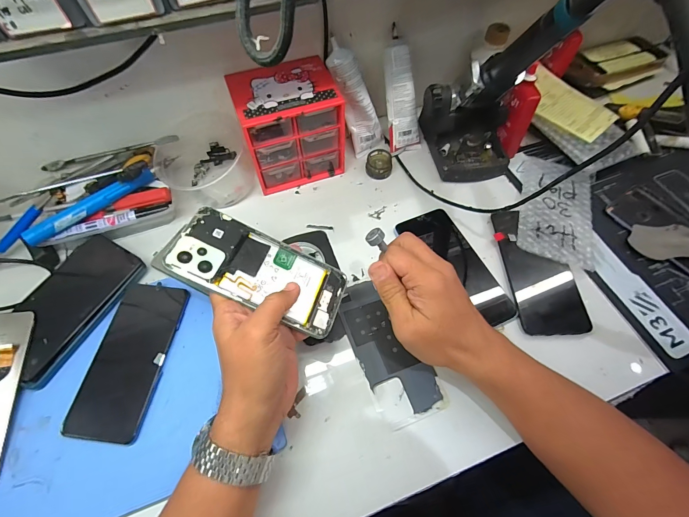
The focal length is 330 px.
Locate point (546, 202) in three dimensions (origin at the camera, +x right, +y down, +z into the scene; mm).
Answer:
(272, -76, 444)

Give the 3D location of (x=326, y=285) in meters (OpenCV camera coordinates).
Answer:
(-0.018, 0.028, 0.338)

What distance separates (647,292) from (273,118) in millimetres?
488

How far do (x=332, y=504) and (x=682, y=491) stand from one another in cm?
28.4

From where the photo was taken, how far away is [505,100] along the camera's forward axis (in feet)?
1.495

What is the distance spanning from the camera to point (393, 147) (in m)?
0.492

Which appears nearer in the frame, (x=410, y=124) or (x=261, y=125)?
(x=261, y=125)

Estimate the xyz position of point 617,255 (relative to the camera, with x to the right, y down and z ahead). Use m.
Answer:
(0.348, -0.003, 0.420)

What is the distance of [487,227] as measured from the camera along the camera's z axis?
0.440m

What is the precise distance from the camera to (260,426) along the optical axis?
25.4 centimetres

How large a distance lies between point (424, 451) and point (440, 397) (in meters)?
0.053

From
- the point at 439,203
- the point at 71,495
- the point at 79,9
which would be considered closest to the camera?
the point at 79,9

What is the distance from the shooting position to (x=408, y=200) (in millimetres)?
461

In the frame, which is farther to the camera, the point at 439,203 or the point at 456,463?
the point at 439,203

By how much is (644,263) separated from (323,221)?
41.2 centimetres

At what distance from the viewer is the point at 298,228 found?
0.439 meters

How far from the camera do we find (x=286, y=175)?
47.7 cm

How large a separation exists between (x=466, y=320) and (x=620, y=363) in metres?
0.218

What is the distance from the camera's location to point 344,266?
413 millimetres

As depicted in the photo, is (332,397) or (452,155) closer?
(332,397)

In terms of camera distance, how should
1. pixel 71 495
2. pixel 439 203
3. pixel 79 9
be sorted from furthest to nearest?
pixel 439 203 > pixel 71 495 > pixel 79 9

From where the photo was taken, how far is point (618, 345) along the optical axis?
0.365 metres

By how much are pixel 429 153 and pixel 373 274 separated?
0.969 feet
